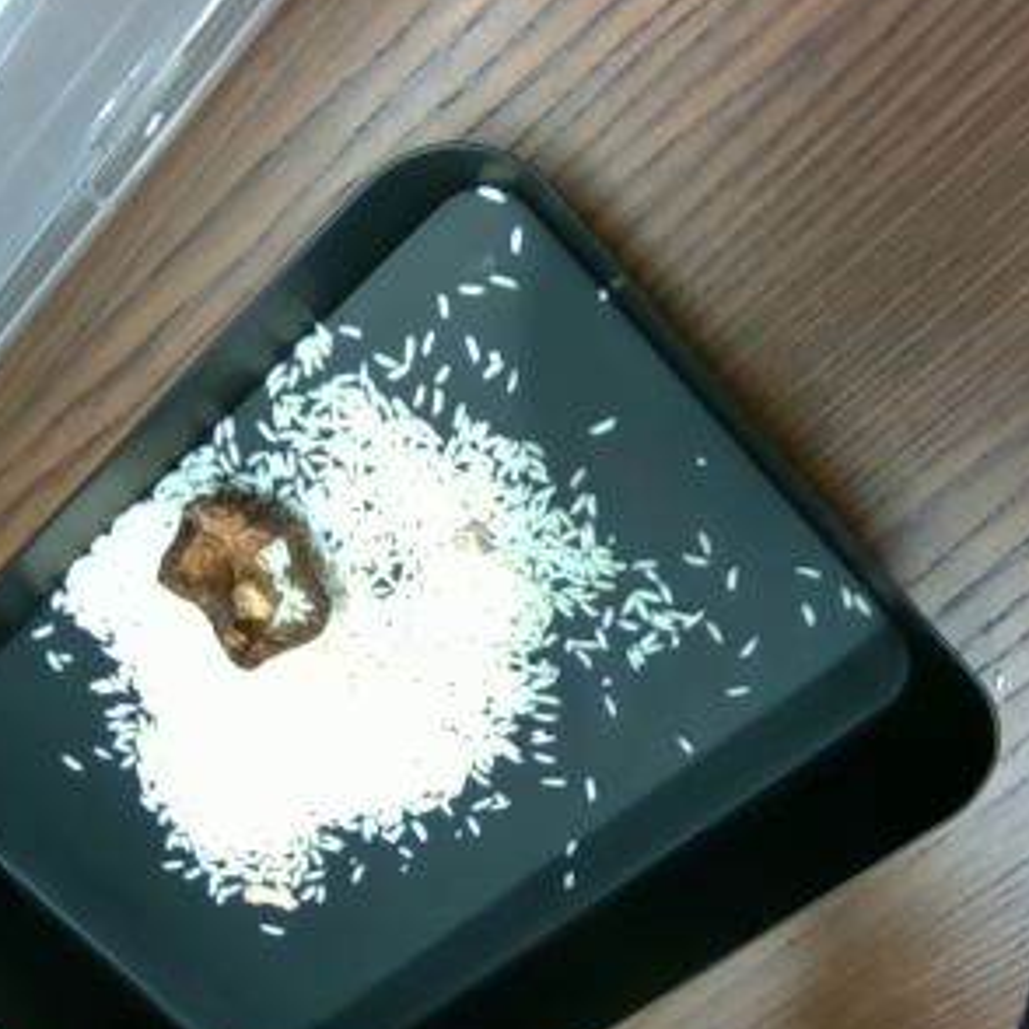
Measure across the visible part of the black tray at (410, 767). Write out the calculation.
Physical span ≈ 19.5 cm
Edges: (110, 467), (642, 999)
Span in pixels = √((642 - 110)² + (999 - 467)²) = 752 px
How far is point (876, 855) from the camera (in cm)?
26.1
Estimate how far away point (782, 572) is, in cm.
27.9
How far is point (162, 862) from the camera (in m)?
0.336
